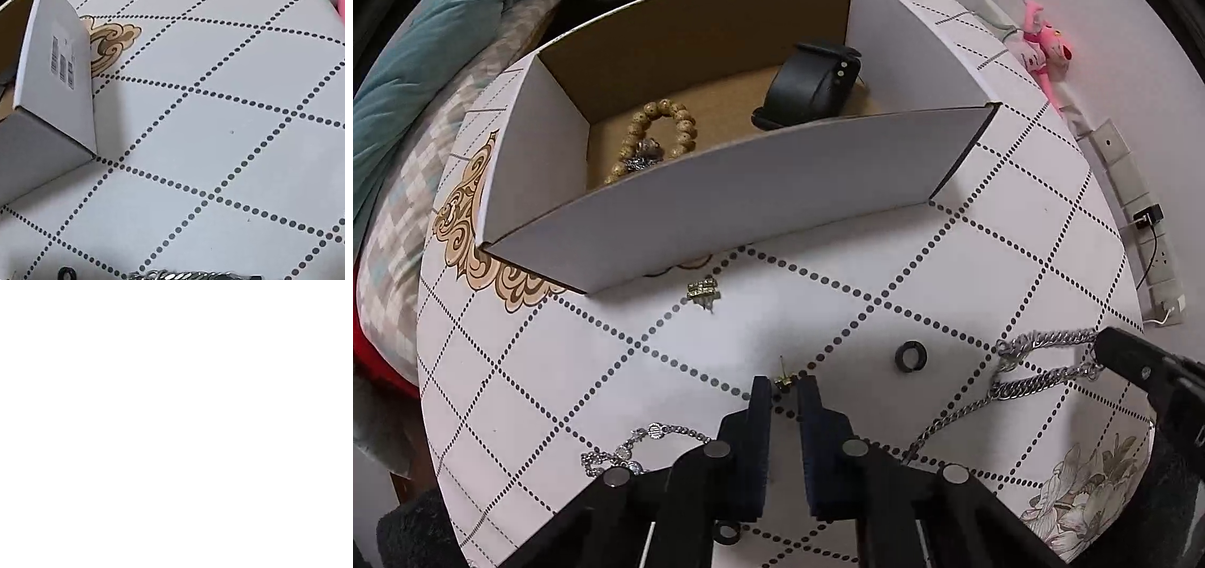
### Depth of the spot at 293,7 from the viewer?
18.7 cm

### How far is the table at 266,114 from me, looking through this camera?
16.4 cm

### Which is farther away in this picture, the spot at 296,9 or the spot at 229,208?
the spot at 296,9

